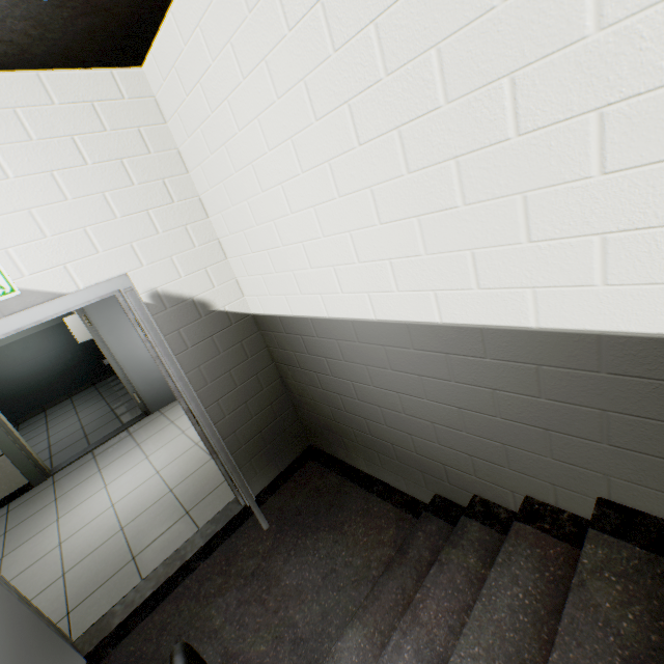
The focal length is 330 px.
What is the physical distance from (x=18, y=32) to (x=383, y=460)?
3225mm

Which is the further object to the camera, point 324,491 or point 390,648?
point 324,491

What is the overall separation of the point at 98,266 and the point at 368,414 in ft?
6.76

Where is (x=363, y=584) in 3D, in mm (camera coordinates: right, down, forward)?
(198, 1578, 2074)

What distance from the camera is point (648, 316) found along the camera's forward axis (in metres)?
1.01

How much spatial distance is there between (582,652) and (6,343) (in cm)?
960

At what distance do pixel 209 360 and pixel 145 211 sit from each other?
1.17 metres

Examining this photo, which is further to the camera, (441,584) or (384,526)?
(384,526)

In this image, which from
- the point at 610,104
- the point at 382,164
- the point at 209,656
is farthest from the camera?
the point at 209,656

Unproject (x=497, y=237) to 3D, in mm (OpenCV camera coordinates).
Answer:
(598, -343, 1200)

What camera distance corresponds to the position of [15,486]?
4.37 meters

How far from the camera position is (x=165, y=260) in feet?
7.89

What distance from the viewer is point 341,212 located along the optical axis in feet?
5.40

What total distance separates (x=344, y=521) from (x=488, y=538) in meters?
1.11

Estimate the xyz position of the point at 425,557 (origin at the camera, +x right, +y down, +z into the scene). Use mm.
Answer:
(546, 1313, 1932)

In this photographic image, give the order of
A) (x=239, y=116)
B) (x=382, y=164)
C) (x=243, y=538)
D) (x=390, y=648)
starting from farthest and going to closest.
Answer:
(x=243, y=538) → (x=239, y=116) → (x=390, y=648) → (x=382, y=164)

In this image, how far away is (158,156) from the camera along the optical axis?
7.64ft

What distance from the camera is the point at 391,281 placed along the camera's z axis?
164cm

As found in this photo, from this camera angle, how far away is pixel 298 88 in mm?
1475

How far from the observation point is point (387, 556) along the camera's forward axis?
7.15 feet

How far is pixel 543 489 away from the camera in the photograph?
162cm

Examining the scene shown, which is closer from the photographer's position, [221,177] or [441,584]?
[441,584]

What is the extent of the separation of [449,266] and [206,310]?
1.94m
